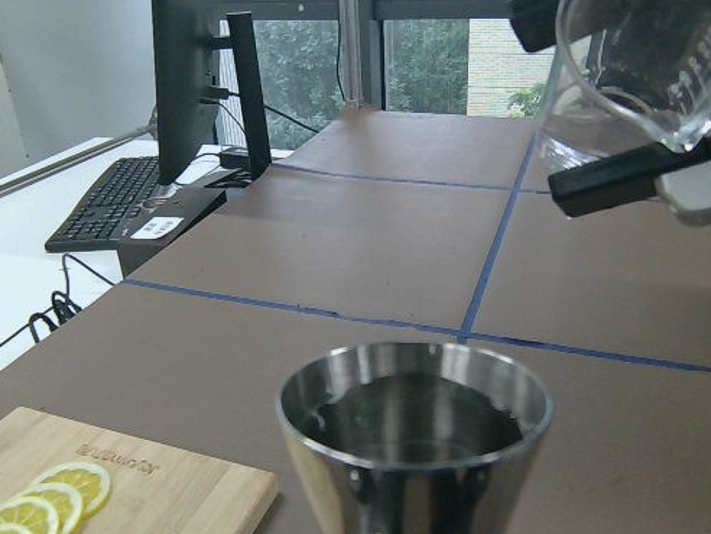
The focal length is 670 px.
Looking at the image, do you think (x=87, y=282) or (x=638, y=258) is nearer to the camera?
(x=638, y=258)

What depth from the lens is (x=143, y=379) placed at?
60.6cm

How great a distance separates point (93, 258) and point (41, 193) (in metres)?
0.37

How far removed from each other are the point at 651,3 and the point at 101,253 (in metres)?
1.02

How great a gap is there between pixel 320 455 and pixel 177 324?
61.1 centimetres

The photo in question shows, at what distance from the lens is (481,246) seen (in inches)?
32.38

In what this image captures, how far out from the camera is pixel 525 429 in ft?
0.44

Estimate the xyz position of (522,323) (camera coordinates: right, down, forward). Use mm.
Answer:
(165, 56, 666)

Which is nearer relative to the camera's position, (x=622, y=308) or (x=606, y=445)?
(x=606, y=445)

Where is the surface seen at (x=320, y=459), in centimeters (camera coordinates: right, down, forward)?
(-0.5, 3.0, 10.4)

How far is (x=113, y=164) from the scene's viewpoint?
4.729 feet

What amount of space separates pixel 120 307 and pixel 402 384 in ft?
2.05

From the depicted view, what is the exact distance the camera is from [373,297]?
721 millimetres

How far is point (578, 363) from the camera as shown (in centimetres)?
60.1

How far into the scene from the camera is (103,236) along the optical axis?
1100mm

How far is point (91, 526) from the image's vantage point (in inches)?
17.17

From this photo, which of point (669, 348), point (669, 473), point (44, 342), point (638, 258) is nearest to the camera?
point (669, 473)

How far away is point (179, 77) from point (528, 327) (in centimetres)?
61.4

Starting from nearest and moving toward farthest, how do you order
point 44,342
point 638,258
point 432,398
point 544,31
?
point 432,398, point 544,31, point 44,342, point 638,258

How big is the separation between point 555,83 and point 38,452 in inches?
18.58

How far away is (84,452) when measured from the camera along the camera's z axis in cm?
49.9

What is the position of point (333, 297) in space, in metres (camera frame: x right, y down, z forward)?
(-0.024, 0.033, 0.725)

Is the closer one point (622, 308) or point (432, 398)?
point (432, 398)
